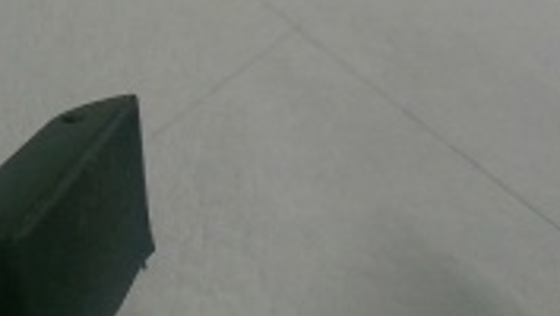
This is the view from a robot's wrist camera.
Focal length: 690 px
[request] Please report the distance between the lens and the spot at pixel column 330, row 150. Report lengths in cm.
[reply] 15.8
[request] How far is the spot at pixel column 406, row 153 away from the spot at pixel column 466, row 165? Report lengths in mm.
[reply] 14
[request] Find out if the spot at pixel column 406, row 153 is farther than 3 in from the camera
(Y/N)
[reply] Y.
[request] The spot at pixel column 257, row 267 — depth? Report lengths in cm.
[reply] 14.5
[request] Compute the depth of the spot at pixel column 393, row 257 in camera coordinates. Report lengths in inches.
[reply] 5.7
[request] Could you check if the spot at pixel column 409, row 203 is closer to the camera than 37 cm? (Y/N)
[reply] Y.
